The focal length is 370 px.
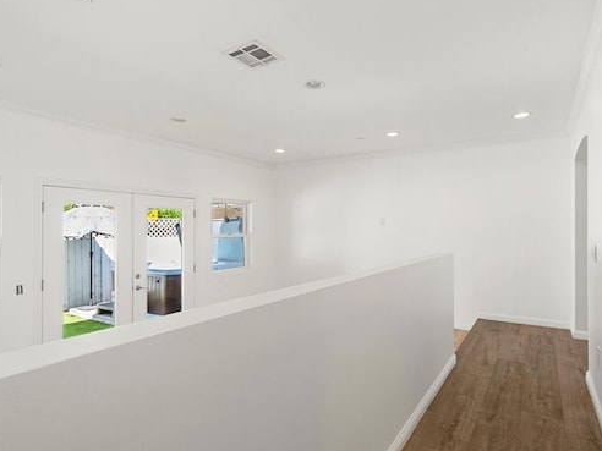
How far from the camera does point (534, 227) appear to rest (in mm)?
4546

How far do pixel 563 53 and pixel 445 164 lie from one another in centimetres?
284

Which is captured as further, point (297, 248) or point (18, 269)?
point (297, 248)

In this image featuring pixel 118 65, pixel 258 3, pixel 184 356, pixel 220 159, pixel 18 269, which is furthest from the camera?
pixel 220 159

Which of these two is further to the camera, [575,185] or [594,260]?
[575,185]

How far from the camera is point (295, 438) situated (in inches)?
55.0

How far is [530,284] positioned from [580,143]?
2057mm

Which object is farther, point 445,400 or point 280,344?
point 445,400

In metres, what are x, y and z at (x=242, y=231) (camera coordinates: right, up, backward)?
(-0.98, -0.10, -6.37)

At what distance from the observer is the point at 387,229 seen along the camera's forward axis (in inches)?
224

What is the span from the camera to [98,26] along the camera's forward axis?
7.21ft

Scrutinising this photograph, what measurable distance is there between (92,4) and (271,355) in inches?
79.8

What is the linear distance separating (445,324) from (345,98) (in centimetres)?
230

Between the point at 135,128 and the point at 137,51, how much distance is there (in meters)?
2.05

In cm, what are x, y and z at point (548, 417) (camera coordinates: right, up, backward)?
(174, -135, -250)

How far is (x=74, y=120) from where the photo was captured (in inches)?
157

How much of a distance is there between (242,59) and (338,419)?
231 cm

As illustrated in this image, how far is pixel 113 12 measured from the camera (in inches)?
81.0

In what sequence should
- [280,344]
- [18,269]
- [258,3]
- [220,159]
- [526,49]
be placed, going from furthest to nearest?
1. [220,159]
2. [18,269]
3. [526,49]
4. [258,3]
5. [280,344]

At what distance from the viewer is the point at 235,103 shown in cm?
347

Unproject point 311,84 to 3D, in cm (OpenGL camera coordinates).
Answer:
(9, 117, -300)

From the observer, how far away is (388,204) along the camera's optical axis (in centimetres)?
566

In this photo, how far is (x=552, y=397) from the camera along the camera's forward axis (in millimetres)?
2746
